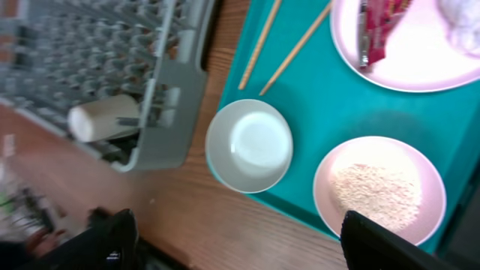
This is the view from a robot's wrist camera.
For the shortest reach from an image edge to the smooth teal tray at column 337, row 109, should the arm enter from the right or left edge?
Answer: right
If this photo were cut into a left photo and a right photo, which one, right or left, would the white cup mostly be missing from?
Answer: right
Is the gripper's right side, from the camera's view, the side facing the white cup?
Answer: no
